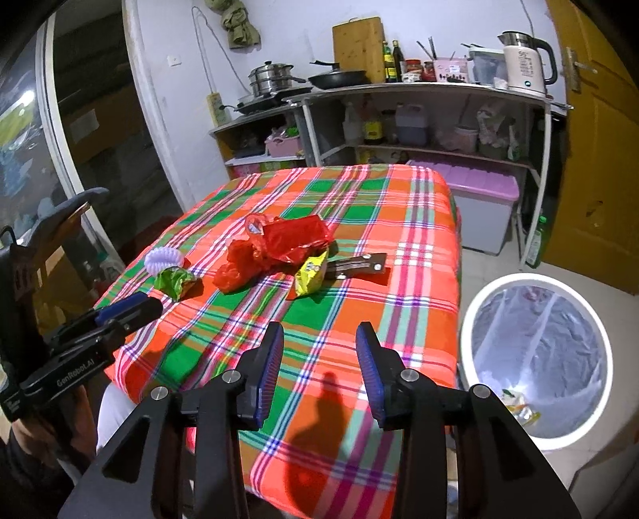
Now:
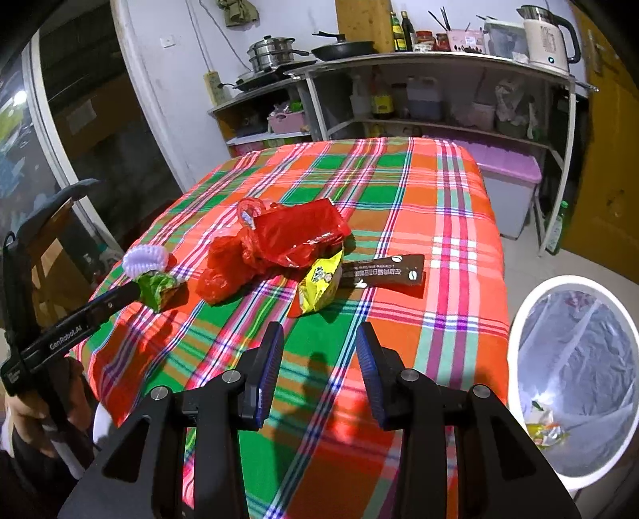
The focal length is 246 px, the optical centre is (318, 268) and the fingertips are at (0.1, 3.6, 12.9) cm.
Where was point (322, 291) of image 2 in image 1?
[312, 277]
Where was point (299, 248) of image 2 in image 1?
[295, 250]
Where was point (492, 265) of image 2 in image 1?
[444, 262]
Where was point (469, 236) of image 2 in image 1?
[428, 241]
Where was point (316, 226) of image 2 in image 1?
[308, 235]
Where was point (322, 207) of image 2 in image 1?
[313, 221]
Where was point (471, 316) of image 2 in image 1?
[423, 296]
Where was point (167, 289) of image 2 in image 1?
[186, 281]
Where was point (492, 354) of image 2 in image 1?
[440, 323]
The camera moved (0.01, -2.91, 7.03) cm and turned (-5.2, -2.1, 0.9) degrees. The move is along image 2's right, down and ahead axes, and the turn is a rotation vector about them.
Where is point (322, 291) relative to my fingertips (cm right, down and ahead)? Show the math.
Same point in image 1: (312, 277)
Lens distortion: small
With the camera's turn undone = (312, 277) rotated by (5.2, 2.1, -0.9) degrees = (321, 255)
Shift in y = 255 − 291 = -36 px
Pixels from centre = 255 − 268 = -13 px
Depth = (focal length × move down − pixels from centre × move ahead) ÷ shift = (246 × (-2.91) − (-13) × 7.03) ÷ (-36) = (-715.86 − (-91.39)) ÷ (-36) = -624.47 ÷ (-36) = 17.3 cm
Right of the camera = (x − centre x) × depth ÷ focal length = (322 − 318) × 17.3 ÷ 246 = 0.3 cm
Down from the camera = (y − centre y) × depth ÷ focal length = (291 − 268) × 17.3 ÷ 246 = 1.6 cm
Offset = (right, down, depth) − fingertips = (0.3, 1.6, 17.3) − (0.1, 3.6, 12.9) = (0.2, -2.0, 4.4) cm
If I closed now, would that point be between the fingertips? no
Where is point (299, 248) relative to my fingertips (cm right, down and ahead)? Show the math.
Same point in image 1: (295, 250)
Lens distortion: small
With the camera's turn undone = (295, 250) rotated by (5.2, 2.1, -0.9) degrees = (303, 228)
Shift in y = 228 − 248 = -20 px
Pixels from centre = 228 − 268 = -40 px
Depth = (focal length × move down − pixels from centre × move ahead) ÷ shift = (246 × (-2.91) − (-40) × 7.03) ÷ (-20) = (-715.86 − (-281.2)) ÷ (-20) = -434.66 ÷ (-20) = 21.7 cm
Right of the camera = (x − centre x) × depth ÷ focal length = (299 − 318) × 21.7 ÷ 246 = -1.7 cm
Down from the camera = (y − centre y) × depth ÷ focal length = (248 − 268) × 21.7 ÷ 246 = -1.8 cm
Offset = (right, down, depth) − fingertips = (-1.7, -1.8, 21.7) − (0.1, 3.6, 12.9) = (-1.8, -5.4, 8.8) cm
If I closed now, would that point be between the fingertips? no
